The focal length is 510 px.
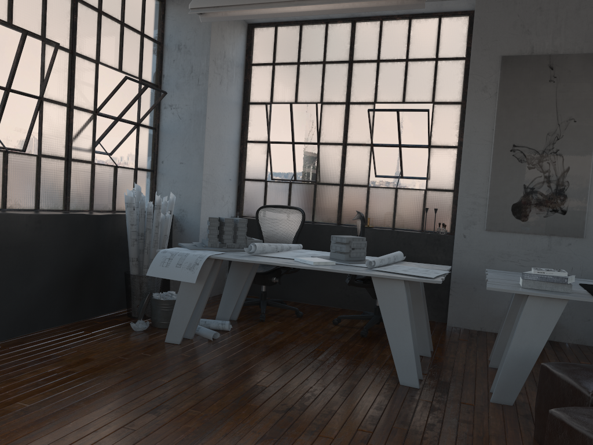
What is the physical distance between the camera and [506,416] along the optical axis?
2.87m

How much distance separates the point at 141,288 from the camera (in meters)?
4.47

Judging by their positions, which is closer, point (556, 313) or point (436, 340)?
point (556, 313)

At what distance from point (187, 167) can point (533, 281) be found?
11.9 ft

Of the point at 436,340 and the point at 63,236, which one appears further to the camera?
the point at 436,340

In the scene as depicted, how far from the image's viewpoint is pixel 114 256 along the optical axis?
15.3 feet

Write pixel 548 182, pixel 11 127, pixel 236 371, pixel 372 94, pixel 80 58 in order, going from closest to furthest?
pixel 236 371
pixel 11 127
pixel 80 58
pixel 548 182
pixel 372 94

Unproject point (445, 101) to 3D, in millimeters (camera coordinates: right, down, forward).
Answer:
(1543, -1403, 5334)

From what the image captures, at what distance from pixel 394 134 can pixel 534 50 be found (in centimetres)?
149

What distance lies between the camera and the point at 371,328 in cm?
478

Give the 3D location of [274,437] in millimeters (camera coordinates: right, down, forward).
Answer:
(-103, 947, 2427)

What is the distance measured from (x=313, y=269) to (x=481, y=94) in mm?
2746

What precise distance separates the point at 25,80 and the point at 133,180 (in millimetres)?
1534

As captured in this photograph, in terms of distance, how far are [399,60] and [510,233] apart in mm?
2149

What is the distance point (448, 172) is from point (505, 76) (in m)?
1.06

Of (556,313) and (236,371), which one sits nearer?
(556,313)

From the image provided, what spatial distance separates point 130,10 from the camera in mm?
4990

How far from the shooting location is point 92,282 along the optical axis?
4.44 m

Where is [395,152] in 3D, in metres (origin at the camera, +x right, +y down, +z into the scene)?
(1.07, -0.92, 5.59)

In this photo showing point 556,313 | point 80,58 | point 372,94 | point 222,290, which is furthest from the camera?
point 222,290

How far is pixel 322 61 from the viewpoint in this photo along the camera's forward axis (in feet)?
18.9

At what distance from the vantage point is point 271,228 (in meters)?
5.33

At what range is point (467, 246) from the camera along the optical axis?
5.01 meters
